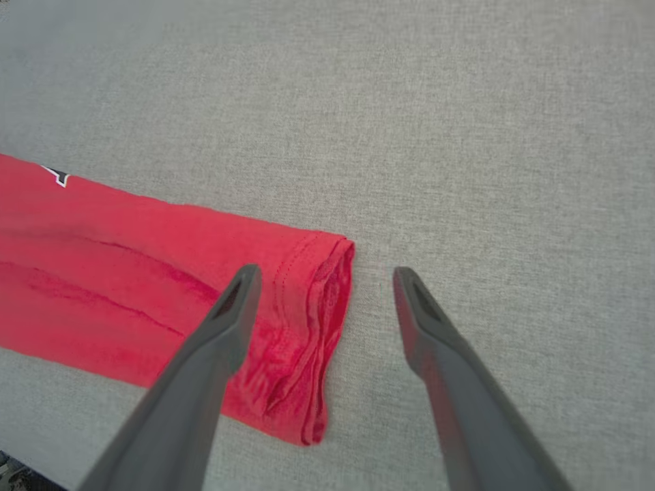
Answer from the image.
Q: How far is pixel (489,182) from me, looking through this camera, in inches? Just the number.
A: 7.2
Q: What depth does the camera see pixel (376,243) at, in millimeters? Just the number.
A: 187
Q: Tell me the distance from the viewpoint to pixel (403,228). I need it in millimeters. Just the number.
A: 186
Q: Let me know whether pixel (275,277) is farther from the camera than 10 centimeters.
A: Yes
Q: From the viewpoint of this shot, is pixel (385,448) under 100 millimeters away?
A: No
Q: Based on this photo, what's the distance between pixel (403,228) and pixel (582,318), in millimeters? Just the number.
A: 93
